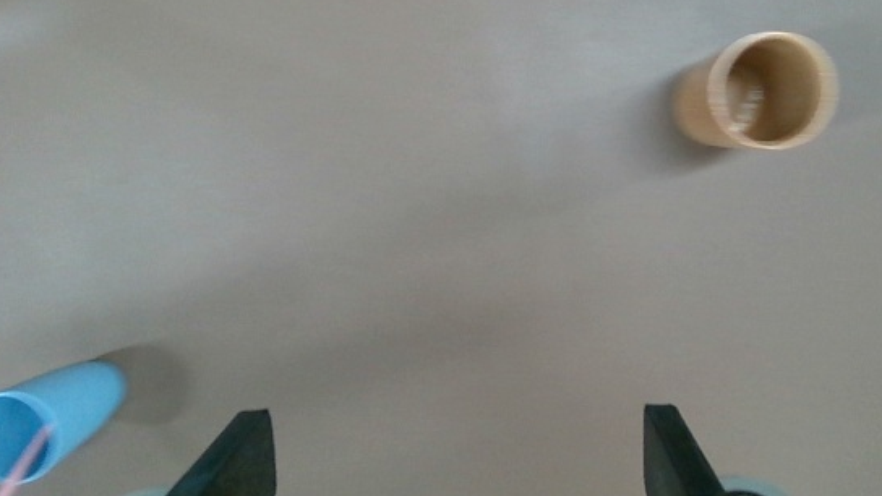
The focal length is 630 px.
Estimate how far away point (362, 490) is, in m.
0.614
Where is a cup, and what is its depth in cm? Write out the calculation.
Position in the image: (54, 419)
Opposite edges: (33, 378), (64, 458)
Size in pixels = √((64 - 33)² + (458 - 378)²) = 86 px
True size ≈ 7.3 cm
Distance from the camera = focal length × true size / size in pixels = 630 × 7.3 / 86 = 53.5 cm
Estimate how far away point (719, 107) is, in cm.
47.7
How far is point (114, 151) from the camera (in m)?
0.593
